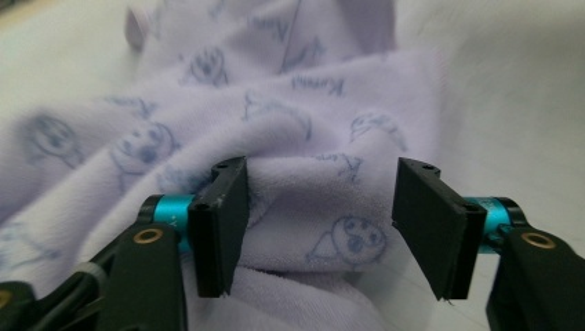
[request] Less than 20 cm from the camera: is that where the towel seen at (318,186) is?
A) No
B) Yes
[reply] B) Yes
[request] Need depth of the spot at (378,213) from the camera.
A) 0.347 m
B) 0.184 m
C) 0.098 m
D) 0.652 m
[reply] C) 0.098 m
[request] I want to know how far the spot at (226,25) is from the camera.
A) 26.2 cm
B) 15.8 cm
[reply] B) 15.8 cm
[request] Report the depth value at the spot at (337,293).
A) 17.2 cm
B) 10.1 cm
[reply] B) 10.1 cm
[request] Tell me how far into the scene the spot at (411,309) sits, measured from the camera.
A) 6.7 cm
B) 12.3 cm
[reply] B) 12.3 cm
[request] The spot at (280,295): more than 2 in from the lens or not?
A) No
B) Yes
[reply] B) Yes
